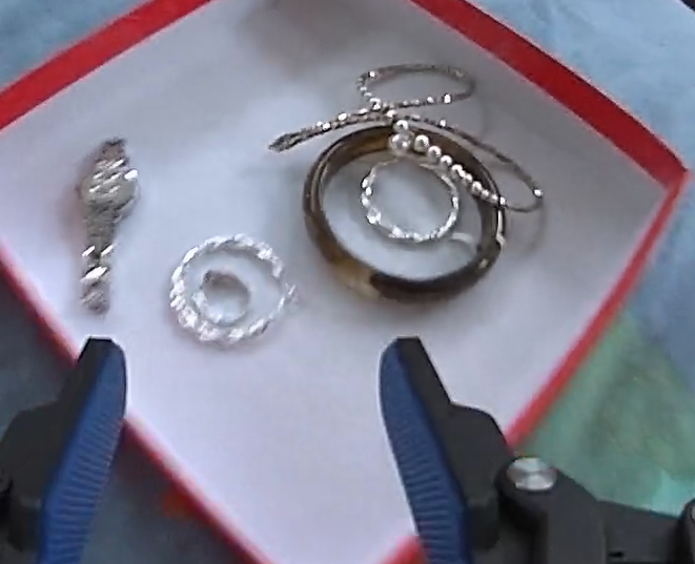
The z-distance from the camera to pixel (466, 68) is 27.4cm.
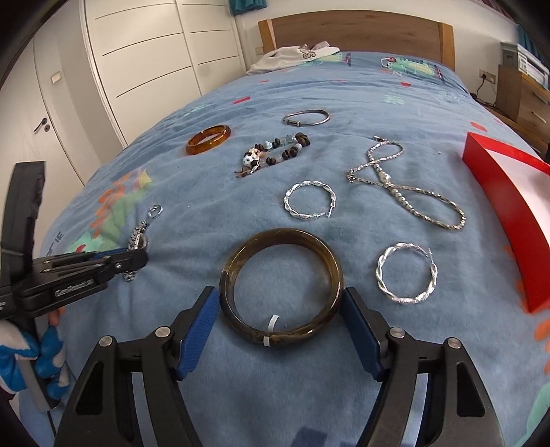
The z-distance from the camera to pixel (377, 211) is 13.9cm.
